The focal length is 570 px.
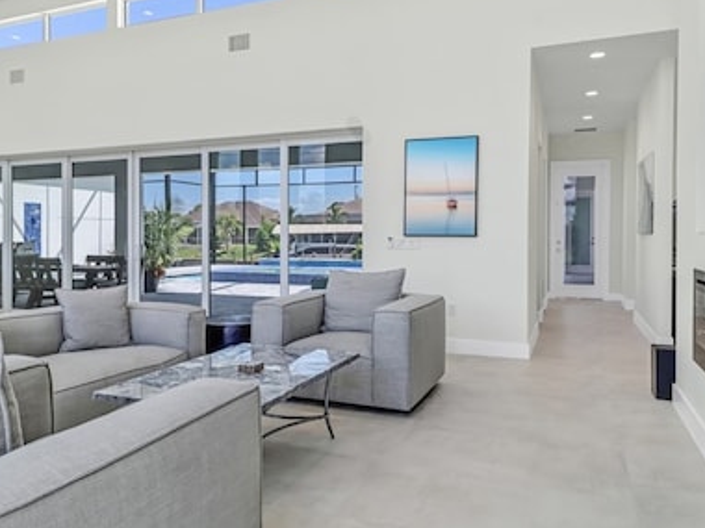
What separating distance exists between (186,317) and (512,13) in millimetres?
3925

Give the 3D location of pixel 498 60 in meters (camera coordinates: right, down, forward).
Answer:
(1.33, -1.87, 5.22)

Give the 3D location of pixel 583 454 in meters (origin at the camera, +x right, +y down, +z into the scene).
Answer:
(1.17, 0.97, 2.91)

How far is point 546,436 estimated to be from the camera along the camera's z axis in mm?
3165

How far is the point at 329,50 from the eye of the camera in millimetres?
5904

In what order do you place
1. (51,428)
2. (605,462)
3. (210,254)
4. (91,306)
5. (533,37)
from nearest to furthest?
(51,428) → (605,462) → (91,306) → (533,37) → (210,254)

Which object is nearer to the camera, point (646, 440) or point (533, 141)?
point (646, 440)

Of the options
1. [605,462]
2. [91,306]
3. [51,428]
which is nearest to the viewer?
[51,428]

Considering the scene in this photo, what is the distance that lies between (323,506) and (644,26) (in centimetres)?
457

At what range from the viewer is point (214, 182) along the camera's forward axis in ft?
22.9

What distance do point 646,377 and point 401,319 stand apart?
2296 millimetres

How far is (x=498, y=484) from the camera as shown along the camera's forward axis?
8.42ft

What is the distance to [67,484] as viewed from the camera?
1.06 metres

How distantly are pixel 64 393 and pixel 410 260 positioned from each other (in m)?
3.61

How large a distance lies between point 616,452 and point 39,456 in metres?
2.74

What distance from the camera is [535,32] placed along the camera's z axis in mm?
5071

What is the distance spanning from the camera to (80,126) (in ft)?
24.1

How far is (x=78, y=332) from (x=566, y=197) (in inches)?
342

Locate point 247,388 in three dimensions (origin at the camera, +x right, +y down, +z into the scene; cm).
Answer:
(-30, 36, 165)

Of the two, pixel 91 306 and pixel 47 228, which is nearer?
pixel 91 306

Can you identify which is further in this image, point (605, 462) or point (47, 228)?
point (47, 228)

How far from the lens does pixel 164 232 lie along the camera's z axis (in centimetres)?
739

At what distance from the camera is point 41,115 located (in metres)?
7.60
